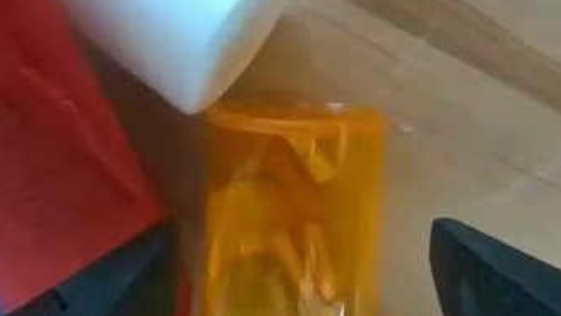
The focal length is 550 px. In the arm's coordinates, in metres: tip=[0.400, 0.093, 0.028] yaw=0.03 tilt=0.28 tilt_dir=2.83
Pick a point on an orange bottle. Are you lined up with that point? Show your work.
Orange bottle: at (291, 259)
Where the gripper would land: (326, 244)
Offset right in the image ~ -0.007 m
Offset up in the image ~ -0.004 m
Image right, in the arm's axes = (cos(yaw), sin(yaw)) = (cos(0.03), sin(0.03)) = (1.000, 0.030)
Image up, in the arm's axes = (-sin(yaw), cos(yaw)) = (-0.030, 1.000)
Move = offset right * image right + offset up * image up = -0.007 * (1.000, 0.030) + (-0.004) * (-0.030, 1.000) = (-0.007, -0.004) m
Goal = tip + move = (0.400, 0.093) + (-0.007, -0.004) = (0.393, 0.089) m
Distance to move = sqrt((-0.007)**2 + (-0.004)**2) = 0.008 m
Lined up (within 0.02 m)? 0.008 < 0.02, so yes
